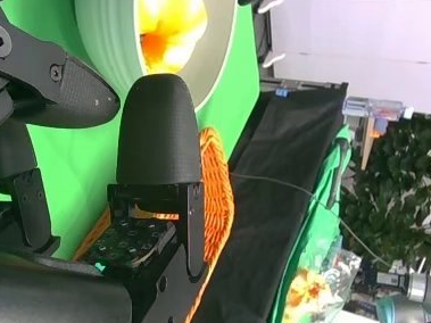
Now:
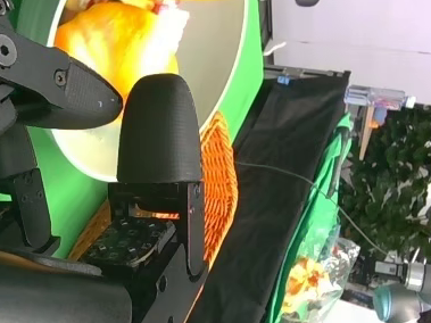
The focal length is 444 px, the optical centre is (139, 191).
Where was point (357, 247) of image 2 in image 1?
[358, 258]
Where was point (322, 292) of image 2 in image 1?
[323, 304]
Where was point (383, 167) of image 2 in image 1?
[386, 176]
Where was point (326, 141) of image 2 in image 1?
[325, 152]
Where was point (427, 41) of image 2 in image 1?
[425, 51]
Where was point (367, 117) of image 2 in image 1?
[368, 127]
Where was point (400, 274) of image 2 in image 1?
[402, 285]
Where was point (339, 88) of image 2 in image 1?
[337, 99]
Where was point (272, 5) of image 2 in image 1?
[271, 17]
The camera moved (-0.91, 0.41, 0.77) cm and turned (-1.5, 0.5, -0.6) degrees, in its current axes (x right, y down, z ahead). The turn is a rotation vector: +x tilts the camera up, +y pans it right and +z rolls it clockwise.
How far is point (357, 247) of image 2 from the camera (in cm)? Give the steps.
Match in image 1: (358, 258)
Lens distortion: small
With the camera's turn undone = (358, 258) rotated by (1.5, -0.5, 0.6) degrees = (352, 248)
Shift in x = 352 - 357 = -5 px, too small to triangulate
Depth by eye ≈ 106.5 cm
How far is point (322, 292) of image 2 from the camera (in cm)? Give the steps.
Match in image 1: (323, 304)
Lens distortion: small
With the camera's turn undone = (323, 304) rotated by (1.5, -0.5, 0.6) degrees = (316, 293)
Shift in x = 316 - 322 = -6 px, too small to triangulate
Depth by eye ≈ 101.7 cm
